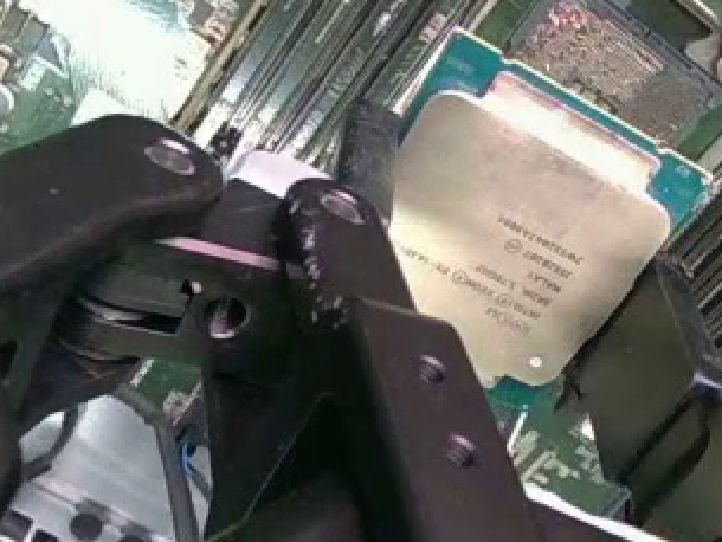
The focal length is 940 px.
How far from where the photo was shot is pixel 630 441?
0.427 feet

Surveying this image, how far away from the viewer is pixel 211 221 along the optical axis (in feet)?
0.358

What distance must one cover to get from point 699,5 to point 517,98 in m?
0.109

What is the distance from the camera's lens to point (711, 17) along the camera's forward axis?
8.59 inches

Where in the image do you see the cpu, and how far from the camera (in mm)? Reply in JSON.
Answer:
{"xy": [545, 195], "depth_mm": 140}

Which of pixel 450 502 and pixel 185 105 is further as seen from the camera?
pixel 185 105

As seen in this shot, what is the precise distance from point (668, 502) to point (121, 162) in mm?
76

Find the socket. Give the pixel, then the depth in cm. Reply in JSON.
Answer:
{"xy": [626, 41], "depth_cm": 22.1}

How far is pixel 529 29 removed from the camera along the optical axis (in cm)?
22.2

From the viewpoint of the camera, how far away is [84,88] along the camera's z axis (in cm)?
24.0

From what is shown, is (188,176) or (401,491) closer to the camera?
(401,491)

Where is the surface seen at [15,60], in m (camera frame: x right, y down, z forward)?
(-0.084, -0.052, 0.237)

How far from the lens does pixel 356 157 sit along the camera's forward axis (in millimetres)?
132

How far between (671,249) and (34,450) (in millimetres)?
206

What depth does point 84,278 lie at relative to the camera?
101mm

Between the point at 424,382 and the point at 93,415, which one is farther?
the point at 93,415

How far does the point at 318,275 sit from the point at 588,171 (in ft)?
0.182

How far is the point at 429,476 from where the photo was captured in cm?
7.2

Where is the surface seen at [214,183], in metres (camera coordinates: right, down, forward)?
(-0.016, -0.010, 0.107)
